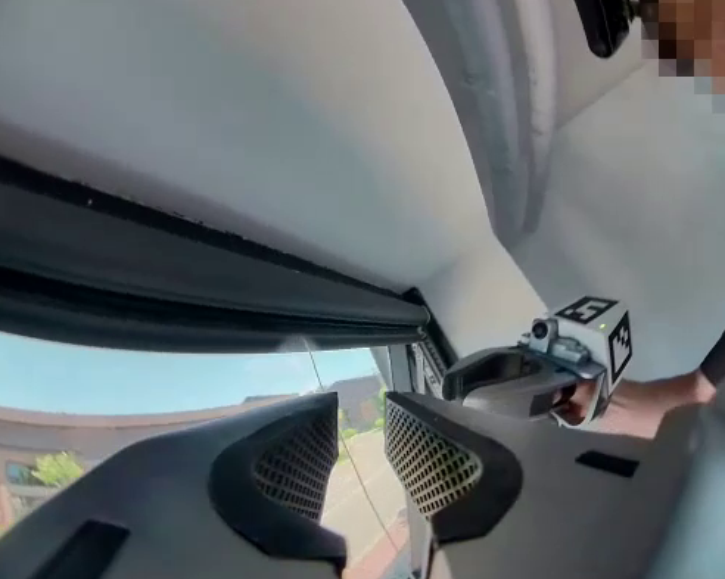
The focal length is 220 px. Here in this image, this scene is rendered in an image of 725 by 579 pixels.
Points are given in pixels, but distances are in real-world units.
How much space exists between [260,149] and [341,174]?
2.98 inches

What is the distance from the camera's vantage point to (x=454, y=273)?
0.571 metres

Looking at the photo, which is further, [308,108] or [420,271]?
[420,271]

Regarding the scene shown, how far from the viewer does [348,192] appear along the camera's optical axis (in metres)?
0.214

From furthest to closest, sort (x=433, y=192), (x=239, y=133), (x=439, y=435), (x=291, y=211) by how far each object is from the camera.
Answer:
1. (x=433, y=192)
2. (x=291, y=211)
3. (x=239, y=133)
4. (x=439, y=435)

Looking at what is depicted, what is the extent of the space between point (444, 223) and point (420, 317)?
265mm

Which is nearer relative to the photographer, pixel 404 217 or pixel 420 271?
pixel 404 217

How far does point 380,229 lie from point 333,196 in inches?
3.55

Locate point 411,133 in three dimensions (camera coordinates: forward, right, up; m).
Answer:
(0.178, 0.045, 0.144)

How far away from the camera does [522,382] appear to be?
0.143 m

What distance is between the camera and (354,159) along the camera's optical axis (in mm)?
184

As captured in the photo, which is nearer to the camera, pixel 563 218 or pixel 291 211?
pixel 291 211

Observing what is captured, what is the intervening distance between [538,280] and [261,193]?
1.598 meters

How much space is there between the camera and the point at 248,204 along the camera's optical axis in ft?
0.595

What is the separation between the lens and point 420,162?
211 mm

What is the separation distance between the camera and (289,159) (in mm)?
162

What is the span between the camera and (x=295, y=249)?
25.6 centimetres

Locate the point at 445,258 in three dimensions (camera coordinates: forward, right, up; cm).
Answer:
(44.4, 17.2, 6.4)

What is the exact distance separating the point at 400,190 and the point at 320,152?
0.343 ft

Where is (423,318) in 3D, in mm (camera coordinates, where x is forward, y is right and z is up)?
(546, 153, -74)

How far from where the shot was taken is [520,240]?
4.013 feet

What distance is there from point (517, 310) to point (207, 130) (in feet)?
2.014

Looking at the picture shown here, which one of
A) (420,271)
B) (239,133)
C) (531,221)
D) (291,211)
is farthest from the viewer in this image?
(531,221)
